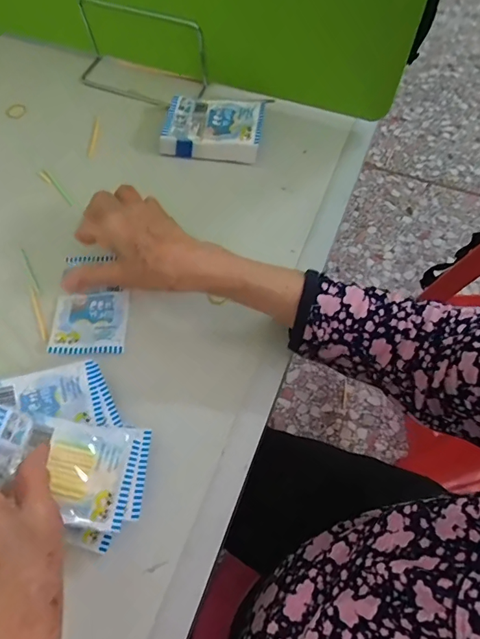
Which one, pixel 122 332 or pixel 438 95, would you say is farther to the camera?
pixel 438 95

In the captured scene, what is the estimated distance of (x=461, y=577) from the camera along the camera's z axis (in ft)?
0.832

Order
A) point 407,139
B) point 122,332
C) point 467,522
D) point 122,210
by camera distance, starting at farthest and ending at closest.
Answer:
point 407,139, point 122,332, point 122,210, point 467,522

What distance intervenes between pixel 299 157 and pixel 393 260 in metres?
0.617

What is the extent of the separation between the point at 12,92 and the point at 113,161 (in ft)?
0.555

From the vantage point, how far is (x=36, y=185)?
19.05 inches

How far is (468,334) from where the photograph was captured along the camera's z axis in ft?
1.058

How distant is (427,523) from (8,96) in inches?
24.01

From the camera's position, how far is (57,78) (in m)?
0.540

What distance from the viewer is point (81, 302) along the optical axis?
424 millimetres

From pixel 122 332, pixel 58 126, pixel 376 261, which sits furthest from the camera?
pixel 376 261

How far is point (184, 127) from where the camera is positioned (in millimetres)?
483

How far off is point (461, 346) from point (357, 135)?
0.941ft

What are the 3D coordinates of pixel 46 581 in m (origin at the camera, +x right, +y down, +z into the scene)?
(-0.101, 0.138, 0.236)

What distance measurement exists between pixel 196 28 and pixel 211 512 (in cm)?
47.7

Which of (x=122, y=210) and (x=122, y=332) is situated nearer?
(x=122, y=210)

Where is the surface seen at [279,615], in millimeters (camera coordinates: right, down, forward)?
(30, 228, 346)

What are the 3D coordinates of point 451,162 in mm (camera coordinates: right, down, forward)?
(547, -405, 1162)

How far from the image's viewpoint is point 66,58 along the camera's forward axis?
1.852 feet

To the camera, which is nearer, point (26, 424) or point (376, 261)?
point (26, 424)

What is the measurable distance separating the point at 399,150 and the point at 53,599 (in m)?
1.244

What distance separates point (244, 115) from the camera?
1.599ft

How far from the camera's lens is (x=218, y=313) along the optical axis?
41.0 cm
